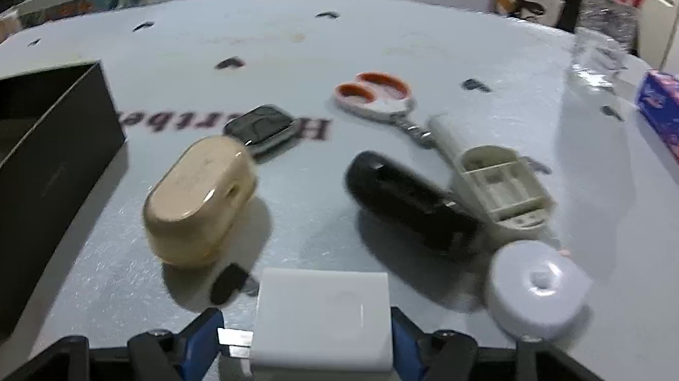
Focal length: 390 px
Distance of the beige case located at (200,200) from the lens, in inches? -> around 7 inches
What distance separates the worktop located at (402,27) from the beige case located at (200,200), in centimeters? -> around 37 centimeters
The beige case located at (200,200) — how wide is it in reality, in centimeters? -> around 4 centimeters
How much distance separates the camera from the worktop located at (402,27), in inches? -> around 16 inches
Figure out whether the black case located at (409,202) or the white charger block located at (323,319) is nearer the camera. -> the white charger block
